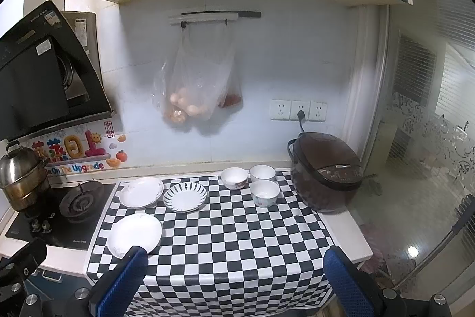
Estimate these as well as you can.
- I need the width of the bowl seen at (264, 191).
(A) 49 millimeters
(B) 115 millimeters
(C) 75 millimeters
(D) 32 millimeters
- (B) 115 millimeters
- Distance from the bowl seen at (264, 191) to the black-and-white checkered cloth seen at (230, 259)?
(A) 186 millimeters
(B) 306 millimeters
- (B) 306 millimeters
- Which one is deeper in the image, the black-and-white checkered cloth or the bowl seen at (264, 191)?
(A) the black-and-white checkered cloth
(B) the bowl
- (B) the bowl
